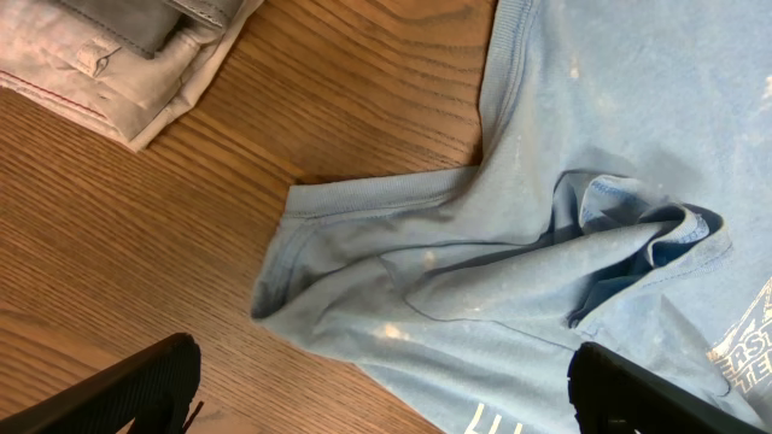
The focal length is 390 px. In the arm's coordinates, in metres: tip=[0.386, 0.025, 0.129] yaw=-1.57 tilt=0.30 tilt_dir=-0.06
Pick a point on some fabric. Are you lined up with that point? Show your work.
Fabric: at (446, 275)
Spot straight below the gripper: (381, 241)
Error right in the image ≈ 0.037 m
Error up in the image ≈ -0.017 m
Image right, in the arm's axes = (cos(yaw), sin(yaw)) = (cos(-1.57), sin(-1.57)) = (0.001, -1.000)
Image up, in the arm's axes = (-sin(yaw), cos(yaw)) = (1.000, 0.001)
Move = error right × image right + error up × image up = 0.037 × (0.001, -1.000) + (-0.017) × (1.000, 0.001) = (-0.017, -0.037) m
Target = tip + move = (0.386, 0.025) + (-0.017, -0.037) = (0.369, -0.012) m
Distance to move = √((-0.017)² + (-0.037)²) = 0.041 m
Lined up (within 0.02 m)? 0.041 ≥ 0.02, so no
